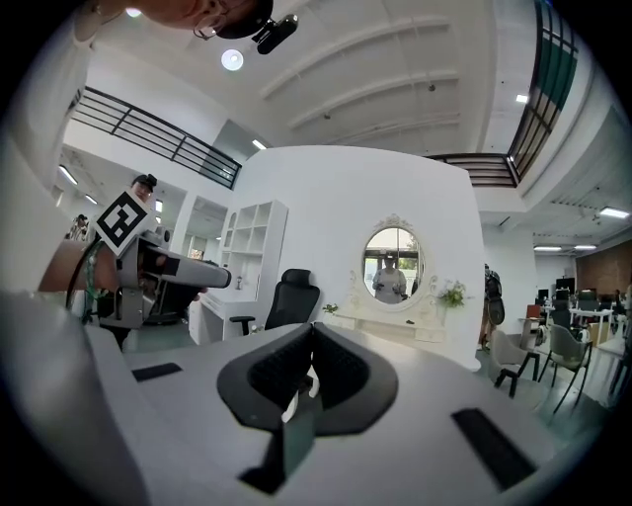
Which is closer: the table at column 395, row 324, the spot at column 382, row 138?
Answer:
The table at column 395, row 324
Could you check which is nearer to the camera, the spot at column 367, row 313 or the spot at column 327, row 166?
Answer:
The spot at column 367, row 313
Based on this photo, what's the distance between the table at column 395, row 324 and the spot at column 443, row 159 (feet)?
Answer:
11.7ft
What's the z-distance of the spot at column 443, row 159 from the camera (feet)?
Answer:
7.6ft
